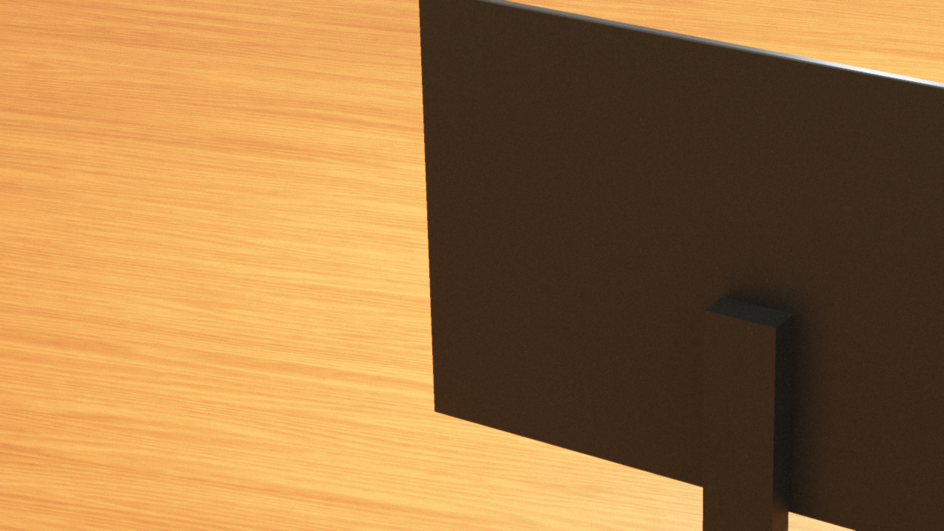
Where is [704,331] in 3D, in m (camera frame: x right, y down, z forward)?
(0.160, 0.045, 1.912)

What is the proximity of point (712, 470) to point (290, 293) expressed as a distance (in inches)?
29.38

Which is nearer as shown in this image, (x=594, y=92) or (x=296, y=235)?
(x=594, y=92)

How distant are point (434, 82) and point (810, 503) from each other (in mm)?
401

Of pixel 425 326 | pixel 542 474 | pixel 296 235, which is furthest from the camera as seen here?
pixel 296 235

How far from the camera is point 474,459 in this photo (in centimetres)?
230.3

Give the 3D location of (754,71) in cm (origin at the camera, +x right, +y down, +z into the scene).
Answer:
(18.7, -12.8, 184.3)

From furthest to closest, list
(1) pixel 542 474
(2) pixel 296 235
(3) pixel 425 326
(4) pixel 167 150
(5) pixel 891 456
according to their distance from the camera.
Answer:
(4) pixel 167 150, (2) pixel 296 235, (3) pixel 425 326, (1) pixel 542 474, (5) pixel 891 456

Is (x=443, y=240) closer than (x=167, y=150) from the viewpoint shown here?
Yes

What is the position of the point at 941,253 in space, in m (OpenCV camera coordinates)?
(0.306, -0.008, 1.815)

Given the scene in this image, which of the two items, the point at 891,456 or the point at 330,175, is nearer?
the point at 891,456

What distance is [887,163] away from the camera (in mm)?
1812

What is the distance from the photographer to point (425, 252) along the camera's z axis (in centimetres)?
268.2

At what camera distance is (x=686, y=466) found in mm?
1999

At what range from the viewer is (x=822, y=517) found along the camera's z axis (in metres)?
1.948

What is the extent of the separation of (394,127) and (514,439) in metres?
0.717

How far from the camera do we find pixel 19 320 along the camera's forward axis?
2.570m

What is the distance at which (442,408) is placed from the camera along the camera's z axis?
211.0 cm

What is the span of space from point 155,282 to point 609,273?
0.773 meters

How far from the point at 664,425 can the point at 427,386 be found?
1.523ft

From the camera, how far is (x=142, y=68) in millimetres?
3161

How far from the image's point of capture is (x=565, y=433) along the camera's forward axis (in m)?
2.051

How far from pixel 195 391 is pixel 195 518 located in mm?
223
